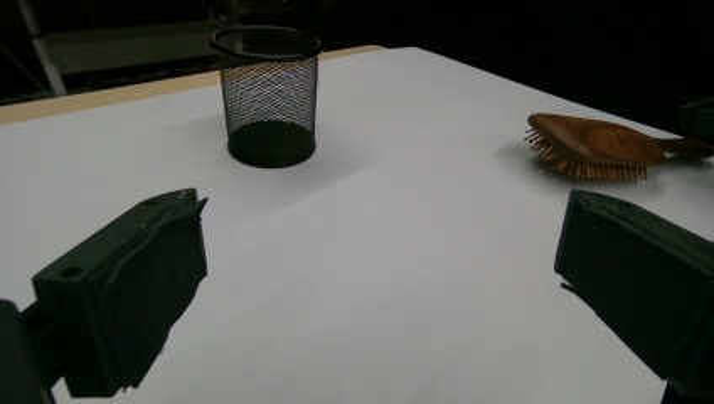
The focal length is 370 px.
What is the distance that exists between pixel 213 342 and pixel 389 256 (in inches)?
4.81

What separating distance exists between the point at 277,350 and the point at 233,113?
196 mm

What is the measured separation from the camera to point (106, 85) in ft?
5.293

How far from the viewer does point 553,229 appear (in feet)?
0.975

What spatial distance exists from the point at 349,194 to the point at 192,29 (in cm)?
169.1

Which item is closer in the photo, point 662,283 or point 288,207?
point 662,283

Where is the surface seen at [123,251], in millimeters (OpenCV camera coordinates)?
(-41, 9, 64)

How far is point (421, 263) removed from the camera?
0.252 metres

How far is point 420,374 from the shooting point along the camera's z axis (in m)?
0.189

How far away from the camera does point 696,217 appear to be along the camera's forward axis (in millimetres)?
334

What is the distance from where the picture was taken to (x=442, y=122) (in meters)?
0.438

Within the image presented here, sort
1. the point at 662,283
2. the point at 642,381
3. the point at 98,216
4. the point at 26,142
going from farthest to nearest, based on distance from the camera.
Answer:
the point at 26,142 > the point at 98,216 > the point at 642,381 > the point at 662,283

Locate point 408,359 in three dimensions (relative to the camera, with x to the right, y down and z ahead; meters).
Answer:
(0.028, 0.084, 0.195)

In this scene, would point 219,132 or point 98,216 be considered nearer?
point 98,216

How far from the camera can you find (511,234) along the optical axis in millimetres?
286

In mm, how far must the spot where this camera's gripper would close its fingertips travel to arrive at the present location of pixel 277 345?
118

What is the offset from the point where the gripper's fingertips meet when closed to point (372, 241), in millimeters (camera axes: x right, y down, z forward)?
(2, 21, 151)

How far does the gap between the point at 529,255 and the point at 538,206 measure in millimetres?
69

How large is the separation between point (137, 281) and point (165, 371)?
142 mm

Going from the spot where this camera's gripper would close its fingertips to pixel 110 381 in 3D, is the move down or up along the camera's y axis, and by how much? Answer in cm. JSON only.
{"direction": "down", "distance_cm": 2.2}

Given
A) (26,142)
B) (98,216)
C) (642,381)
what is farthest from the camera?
(26,142)

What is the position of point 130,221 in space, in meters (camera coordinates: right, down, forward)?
(-0.045, 0.004, 0.072)

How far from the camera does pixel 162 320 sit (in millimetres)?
73

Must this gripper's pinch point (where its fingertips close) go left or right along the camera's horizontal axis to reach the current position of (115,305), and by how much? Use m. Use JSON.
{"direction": "left", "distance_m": 0.049}

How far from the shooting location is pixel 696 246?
6.6 centimetres

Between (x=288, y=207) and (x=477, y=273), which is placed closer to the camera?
(x=477, y=273)

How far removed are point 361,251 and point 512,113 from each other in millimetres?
342
